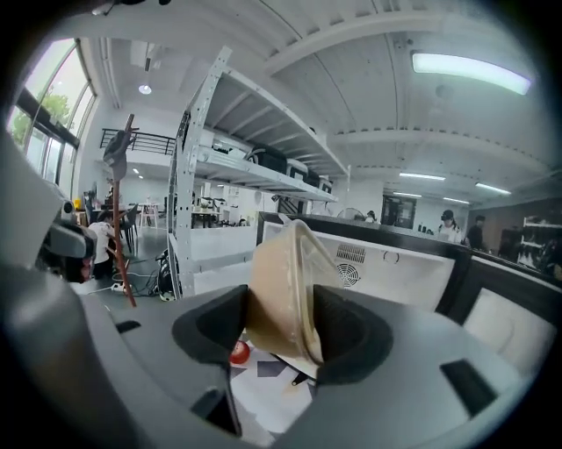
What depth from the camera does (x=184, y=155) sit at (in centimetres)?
36.3

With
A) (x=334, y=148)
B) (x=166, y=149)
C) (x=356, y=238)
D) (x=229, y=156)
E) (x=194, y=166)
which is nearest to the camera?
(x=356, y=238)

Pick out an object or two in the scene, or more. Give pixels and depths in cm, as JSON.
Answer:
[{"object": "tan translucent plastic container", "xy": [284, 281], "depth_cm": 8.4}]

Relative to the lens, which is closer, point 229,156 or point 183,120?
point 229,156

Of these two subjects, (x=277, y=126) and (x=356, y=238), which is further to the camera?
(x=277, y=126)

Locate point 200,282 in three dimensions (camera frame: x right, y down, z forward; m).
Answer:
(-0.592, 0.453, 0.850)

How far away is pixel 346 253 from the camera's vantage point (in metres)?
0.39

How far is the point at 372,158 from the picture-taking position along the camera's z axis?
9.386ft

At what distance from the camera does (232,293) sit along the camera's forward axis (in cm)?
7.9

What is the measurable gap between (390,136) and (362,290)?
9.066ft

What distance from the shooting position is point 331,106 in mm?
1559

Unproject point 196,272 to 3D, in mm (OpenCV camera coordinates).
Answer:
(-328, 196, 450)

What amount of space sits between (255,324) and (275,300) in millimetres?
27

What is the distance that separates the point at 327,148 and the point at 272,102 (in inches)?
28.04

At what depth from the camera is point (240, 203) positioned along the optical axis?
15.696 ft

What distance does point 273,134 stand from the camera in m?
0.97

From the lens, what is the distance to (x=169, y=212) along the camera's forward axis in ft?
2.52

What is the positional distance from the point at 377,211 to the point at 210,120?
16.752 ft
